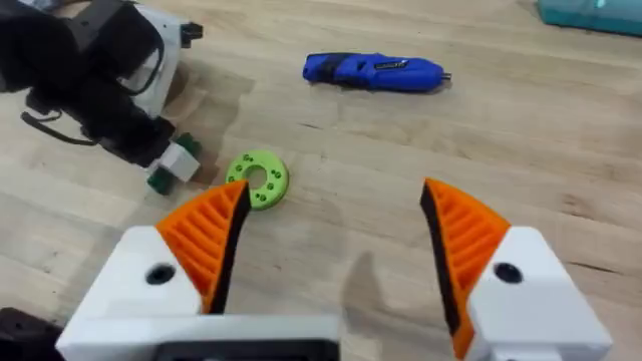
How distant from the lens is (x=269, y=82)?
602mm

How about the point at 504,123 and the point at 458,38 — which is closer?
the point at 504,123

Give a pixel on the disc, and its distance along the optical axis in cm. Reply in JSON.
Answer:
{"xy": [259, 178], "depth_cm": 54.7}

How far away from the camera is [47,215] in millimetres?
593

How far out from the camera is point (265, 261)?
0.511 m

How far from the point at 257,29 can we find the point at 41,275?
1.714 feet

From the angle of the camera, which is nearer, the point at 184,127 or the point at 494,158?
the point at 494,158

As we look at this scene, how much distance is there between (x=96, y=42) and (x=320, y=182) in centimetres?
31.4

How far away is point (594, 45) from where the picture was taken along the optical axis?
53.1cm

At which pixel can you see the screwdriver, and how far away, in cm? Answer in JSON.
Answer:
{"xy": [373, 70], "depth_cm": 52.9}

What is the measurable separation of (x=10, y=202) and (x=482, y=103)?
2.530 feet

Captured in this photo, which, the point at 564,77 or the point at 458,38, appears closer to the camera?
the point at 564,77

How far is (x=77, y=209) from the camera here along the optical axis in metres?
0.587

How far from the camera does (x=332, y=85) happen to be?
58.1 cm

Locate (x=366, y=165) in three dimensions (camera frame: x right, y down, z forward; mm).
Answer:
(60, -14, 531)

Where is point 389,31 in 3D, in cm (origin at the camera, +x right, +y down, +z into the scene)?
(10.4, -23.3, 59.5)

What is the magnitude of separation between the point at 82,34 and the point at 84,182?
30.8cm

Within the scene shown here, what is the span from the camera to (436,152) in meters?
0.520

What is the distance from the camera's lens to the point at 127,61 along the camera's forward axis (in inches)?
16.02
